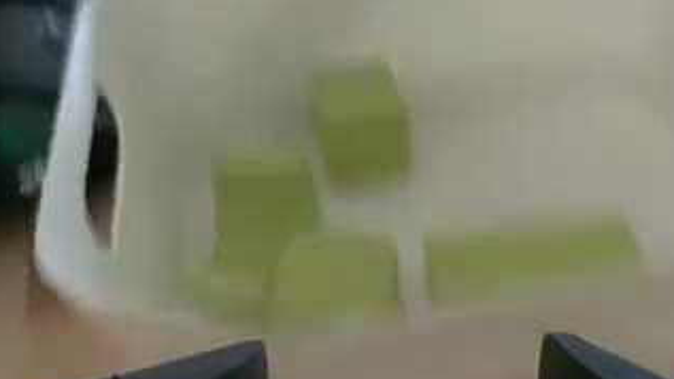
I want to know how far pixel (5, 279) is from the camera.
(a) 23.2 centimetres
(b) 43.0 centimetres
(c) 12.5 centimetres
a
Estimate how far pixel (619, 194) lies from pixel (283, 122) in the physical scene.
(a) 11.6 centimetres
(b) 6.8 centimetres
a
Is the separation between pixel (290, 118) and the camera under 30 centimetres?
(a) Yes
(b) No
a
